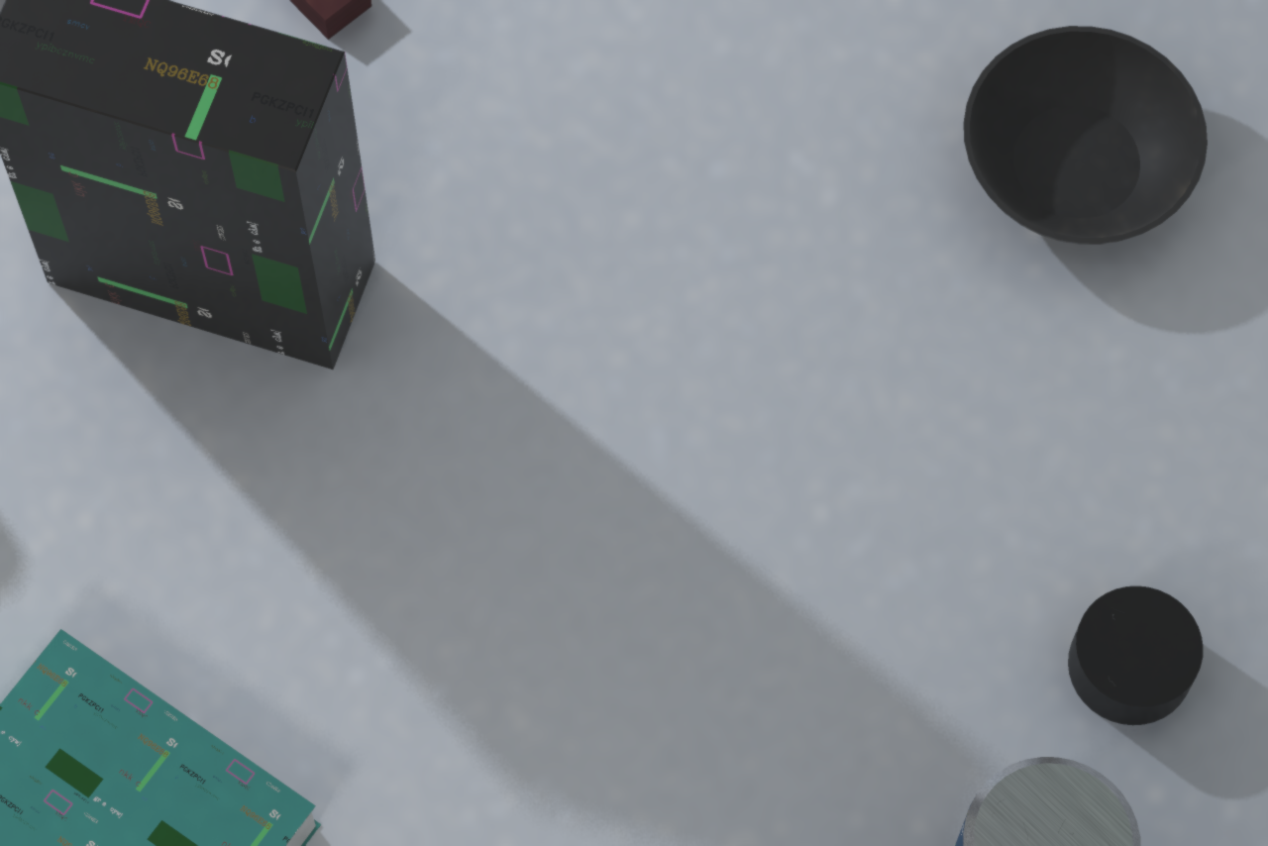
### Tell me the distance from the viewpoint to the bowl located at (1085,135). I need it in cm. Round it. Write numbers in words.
One hundred sixty-three centimetres

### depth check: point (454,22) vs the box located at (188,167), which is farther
Point (454,22)

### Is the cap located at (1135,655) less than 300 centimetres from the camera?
Yes

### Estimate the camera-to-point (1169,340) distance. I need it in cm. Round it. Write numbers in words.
One hundred fifty-nine centimetres

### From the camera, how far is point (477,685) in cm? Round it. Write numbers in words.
One hundred fifty-two centimetres

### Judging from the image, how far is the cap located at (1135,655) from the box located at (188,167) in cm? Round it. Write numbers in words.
Forty-seven centimetres

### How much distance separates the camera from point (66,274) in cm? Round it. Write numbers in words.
One hundred fifty-eight centimetres

